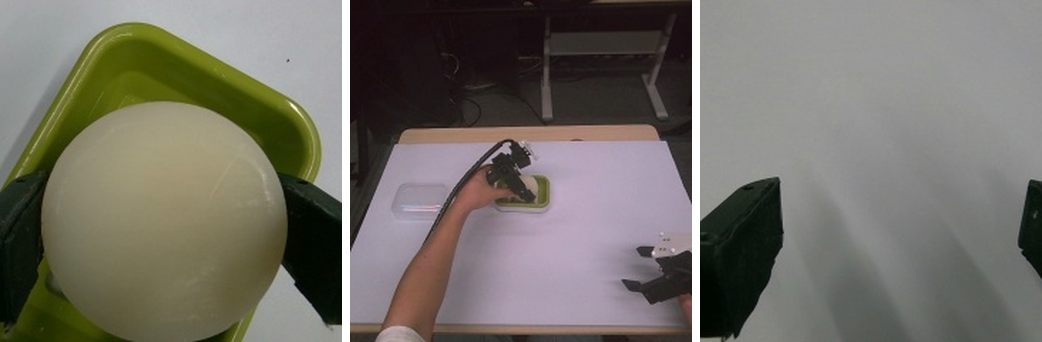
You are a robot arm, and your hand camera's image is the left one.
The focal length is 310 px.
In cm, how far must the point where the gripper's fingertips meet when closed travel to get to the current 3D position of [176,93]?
4.6

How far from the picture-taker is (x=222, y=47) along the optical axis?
0.504 ft

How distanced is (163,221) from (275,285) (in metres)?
0.092

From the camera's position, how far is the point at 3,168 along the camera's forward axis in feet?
0.422

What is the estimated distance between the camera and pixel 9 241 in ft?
0.203

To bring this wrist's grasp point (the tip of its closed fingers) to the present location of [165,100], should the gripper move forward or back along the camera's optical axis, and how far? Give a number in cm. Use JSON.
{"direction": "forward", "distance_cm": 2.2}

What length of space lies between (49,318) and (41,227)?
0.057m

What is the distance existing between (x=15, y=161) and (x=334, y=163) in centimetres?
14.9

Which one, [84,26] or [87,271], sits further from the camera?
[84,26]

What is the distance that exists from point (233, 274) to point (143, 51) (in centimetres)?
8.5

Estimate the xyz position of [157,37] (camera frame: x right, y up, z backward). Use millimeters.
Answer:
(-5, 49, -113)

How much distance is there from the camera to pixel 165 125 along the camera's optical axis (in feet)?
0.257

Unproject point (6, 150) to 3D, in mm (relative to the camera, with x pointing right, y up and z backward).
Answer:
(-73, 9, -129)

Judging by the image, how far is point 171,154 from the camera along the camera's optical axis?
76 millimetres

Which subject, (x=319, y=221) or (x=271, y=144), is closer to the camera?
(x=319, y=221)

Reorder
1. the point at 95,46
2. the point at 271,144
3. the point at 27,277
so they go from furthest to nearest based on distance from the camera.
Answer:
the point at 271,144
the point at 95,46
the point at 27,277

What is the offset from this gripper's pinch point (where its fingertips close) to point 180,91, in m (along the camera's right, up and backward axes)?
(0.009, 0.041, -0.018)

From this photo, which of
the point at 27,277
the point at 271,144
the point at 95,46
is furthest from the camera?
the point at 271,144

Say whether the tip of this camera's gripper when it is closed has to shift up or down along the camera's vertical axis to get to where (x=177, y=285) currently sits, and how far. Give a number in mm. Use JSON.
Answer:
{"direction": "down", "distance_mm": 21}

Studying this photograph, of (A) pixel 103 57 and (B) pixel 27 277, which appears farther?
(A) pixel 103 57

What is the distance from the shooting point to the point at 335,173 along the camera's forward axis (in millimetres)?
157

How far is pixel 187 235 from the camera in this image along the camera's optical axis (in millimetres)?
76

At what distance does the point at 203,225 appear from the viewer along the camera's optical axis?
7.7 cm

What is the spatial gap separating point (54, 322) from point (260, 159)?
0.323 ft

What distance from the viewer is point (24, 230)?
70 mm

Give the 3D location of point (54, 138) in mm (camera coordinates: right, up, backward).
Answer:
(-40, 11, -103)
